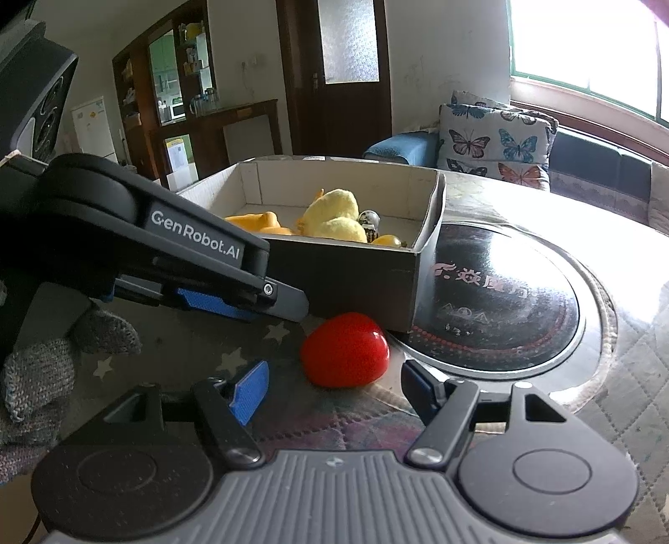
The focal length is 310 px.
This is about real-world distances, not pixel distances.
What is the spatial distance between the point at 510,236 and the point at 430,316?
19.5cm

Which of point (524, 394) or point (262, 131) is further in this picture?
point (262, 131)

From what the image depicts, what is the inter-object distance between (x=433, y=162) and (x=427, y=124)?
429 mm

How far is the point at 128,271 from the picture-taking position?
96 millimetres

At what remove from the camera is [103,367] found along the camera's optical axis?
8.41 inches

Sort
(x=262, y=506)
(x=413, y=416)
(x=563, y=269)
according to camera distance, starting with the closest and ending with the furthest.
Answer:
(x=262, y=506) → (x=413, y=416) → (x=563, y=269)

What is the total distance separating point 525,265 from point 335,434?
26.4 centimetres

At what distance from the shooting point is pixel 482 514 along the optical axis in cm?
3.6

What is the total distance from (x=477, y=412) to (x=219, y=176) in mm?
397

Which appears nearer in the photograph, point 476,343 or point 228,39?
point 476,343

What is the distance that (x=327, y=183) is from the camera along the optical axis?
37.8 cm

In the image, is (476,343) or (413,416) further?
(476,343)

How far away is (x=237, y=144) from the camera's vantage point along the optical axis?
2.591 metres

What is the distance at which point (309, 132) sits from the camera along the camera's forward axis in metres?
2.351

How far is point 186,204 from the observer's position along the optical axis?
8.2 cm

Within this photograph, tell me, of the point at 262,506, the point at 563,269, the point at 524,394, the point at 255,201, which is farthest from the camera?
the point at 255,201

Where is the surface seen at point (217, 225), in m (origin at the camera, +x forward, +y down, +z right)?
(0.092, -0.020, -0.037)

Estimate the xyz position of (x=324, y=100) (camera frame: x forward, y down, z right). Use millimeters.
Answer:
(2168, -1520, -71)

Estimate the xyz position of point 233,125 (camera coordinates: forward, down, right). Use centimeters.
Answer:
(244.6, -149.6, -91.4)

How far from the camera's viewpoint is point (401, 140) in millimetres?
1323

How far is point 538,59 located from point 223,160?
9.887 feet

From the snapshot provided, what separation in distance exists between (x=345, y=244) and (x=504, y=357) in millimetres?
143

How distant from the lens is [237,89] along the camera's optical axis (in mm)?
2213
